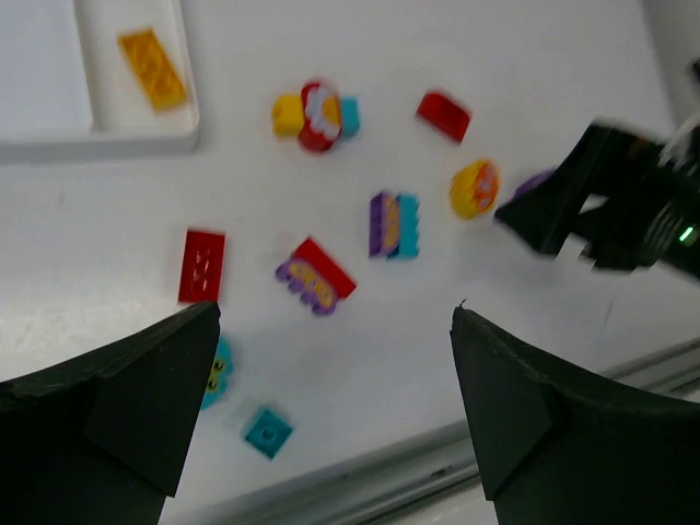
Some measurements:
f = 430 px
> Where is the lego near (x=147, y=57) vertically in the frame compared to the small teal brick near (x=268, y=432), up or down?
up
> Someone wants to drag the small teal brick near (x=268, y=432) to the lego near (x=147, y=57). Do they drag it right or left in the picture?
left
> Advancing 2 cm: do the gripper fingertips pass the small teal brick near (x=268, y=432)? Write 1 for yes and 0 for no.
0
